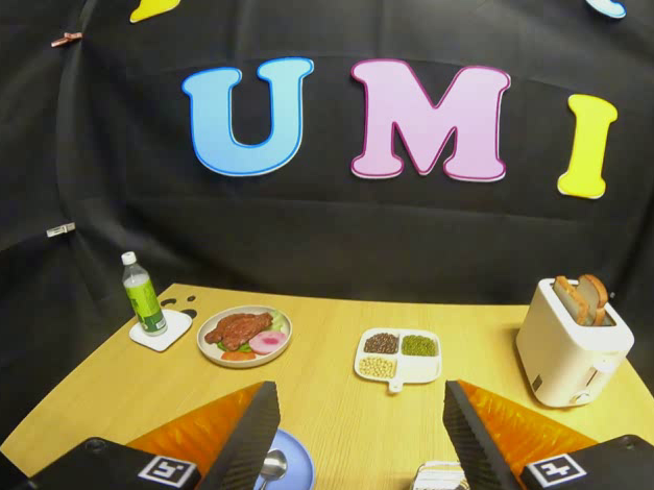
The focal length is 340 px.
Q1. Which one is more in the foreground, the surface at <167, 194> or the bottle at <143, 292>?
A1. The bottle at <143, 292>

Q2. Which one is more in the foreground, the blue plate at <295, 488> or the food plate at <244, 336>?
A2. The blue plate

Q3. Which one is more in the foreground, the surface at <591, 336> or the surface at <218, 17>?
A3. The surface at <591, 336>

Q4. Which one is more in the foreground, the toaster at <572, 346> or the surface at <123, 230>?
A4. The toaster at <572, 346>

